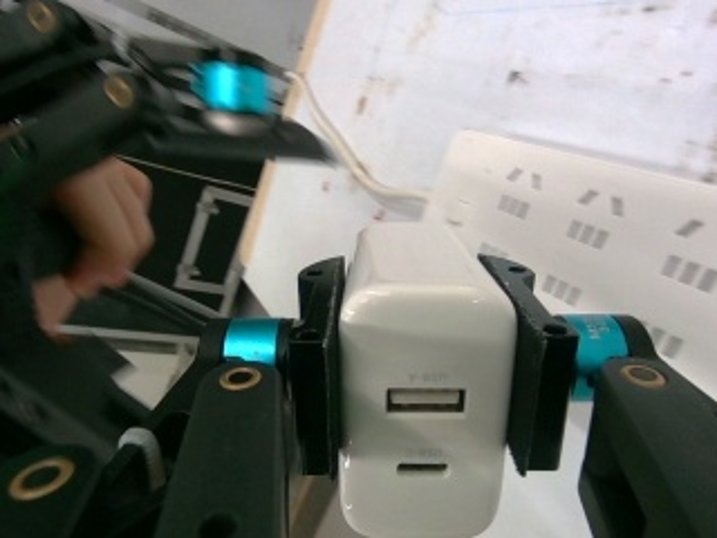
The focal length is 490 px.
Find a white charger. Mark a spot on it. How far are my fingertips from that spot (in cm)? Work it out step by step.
Where the fingertips would meet: pixel (398, 296), depth: about 11.2 cm
White charger: pixel (429, 314), depth: about 7.8 cm
Ahead = object depth - fingertip depth = 7.8 - 11.2 = -3.4 cm
Right of the fingertips: about 0.2 cm
Down from the fingertips: about 0.1 cm
Distance = sqrt(ahead^2 + right^2 + down^2) = sqrt((-3.4)^2 + 0.2^2 + 0.1^2) = 3.4 cm
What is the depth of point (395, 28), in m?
0.40
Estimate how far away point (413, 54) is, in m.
0.37
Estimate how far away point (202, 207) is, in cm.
169.3
